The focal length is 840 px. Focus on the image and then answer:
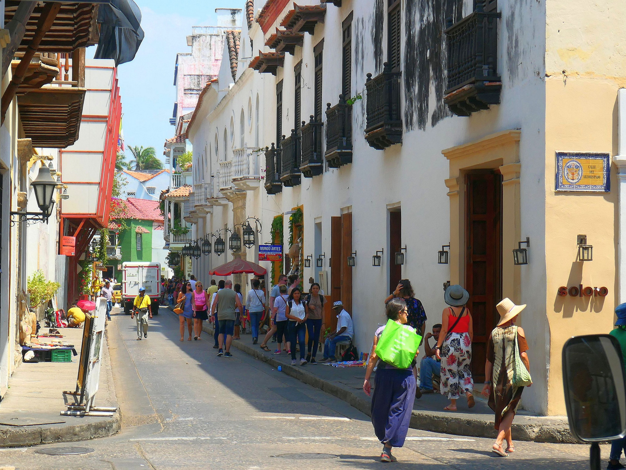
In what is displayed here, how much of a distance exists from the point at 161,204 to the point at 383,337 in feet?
178

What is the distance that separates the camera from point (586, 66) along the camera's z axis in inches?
392

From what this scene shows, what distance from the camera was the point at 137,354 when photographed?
2123 cm

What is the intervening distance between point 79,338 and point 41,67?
42.2 ft

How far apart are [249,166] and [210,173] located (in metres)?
13.2

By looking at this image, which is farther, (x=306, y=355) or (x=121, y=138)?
(x=121, y=138)

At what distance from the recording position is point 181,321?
2560cm

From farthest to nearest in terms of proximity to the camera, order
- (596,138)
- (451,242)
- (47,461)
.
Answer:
(451,242)
(596,138)
(47,461)

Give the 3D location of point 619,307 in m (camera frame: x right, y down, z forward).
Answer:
(2.90, 0.68, 7.96)

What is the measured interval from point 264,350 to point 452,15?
10.3 meters

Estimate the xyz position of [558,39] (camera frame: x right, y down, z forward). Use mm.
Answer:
(2895, -2301, 9912)

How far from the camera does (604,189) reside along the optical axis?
9.91m

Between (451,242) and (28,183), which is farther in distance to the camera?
(28,183)

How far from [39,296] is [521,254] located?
12402mm

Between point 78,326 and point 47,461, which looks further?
point 78,326

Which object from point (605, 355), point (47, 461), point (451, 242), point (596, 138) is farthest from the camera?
point (451, 242)

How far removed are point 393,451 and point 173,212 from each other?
5151cm

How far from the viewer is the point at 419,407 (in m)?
11.0

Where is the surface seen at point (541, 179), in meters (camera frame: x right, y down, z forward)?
(2.70, -0.66, 9.96)

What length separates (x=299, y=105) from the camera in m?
23.2

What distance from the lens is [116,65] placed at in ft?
35.6

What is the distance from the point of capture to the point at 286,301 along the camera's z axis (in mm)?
18921

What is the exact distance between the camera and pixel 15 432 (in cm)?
894
